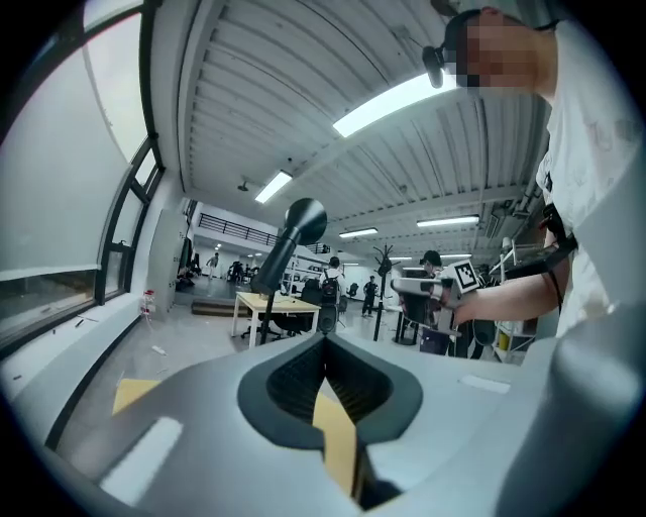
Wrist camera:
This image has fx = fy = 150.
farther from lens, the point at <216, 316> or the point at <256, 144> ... The point at <216, 316>.
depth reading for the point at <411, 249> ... 478 cm.
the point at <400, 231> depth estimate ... 407 cm.
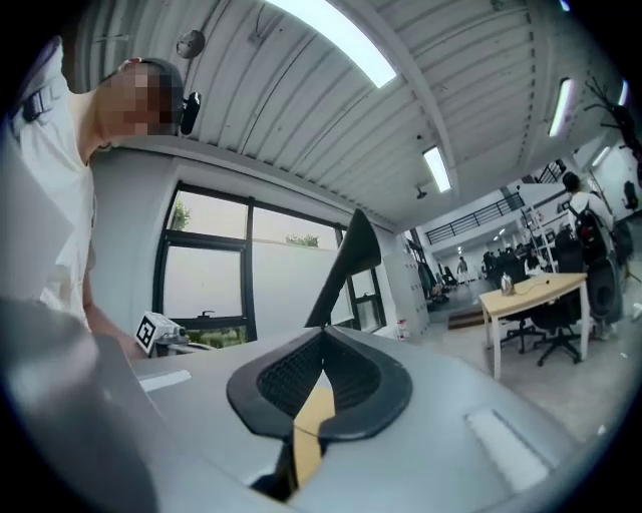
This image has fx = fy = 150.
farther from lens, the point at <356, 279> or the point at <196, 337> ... The point at <356, 279>.
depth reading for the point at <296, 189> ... 202 cm.
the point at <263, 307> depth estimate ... 158 cm.
